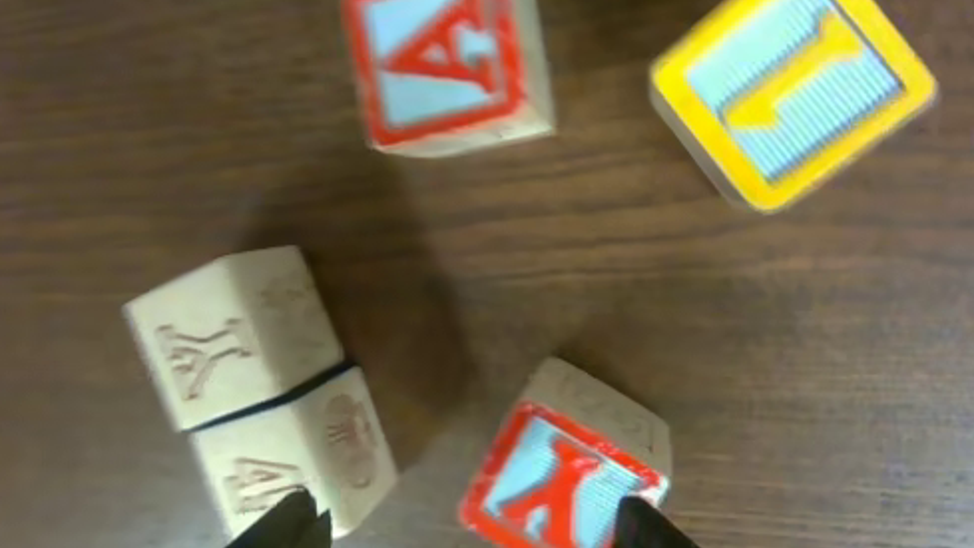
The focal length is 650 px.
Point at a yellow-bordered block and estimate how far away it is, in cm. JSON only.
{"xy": [793, 72], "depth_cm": 9.7}
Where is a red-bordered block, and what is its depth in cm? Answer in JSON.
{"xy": [558, 477], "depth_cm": 11.7}
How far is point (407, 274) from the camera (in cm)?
15.3
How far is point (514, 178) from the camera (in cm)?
14.3
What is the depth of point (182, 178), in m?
0.167
